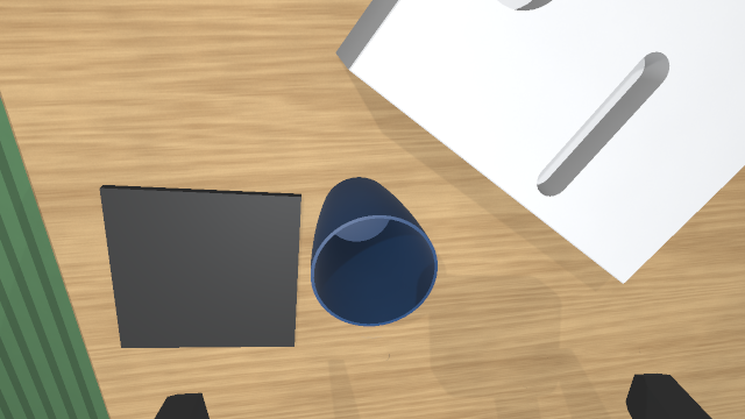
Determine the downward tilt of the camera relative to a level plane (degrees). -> 65
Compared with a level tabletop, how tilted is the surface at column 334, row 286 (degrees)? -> 85
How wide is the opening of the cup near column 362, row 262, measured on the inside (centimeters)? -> 5.0
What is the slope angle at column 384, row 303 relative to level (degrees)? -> 87
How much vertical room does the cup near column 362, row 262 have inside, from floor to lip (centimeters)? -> 6.4
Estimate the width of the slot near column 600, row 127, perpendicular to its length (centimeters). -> 1.4
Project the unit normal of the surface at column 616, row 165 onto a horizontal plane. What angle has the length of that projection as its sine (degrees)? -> 0
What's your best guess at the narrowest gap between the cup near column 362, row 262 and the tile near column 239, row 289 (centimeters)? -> 1.1
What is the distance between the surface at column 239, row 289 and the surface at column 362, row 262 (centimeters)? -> 7.2
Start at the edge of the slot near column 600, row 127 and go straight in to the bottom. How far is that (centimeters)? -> 1.3
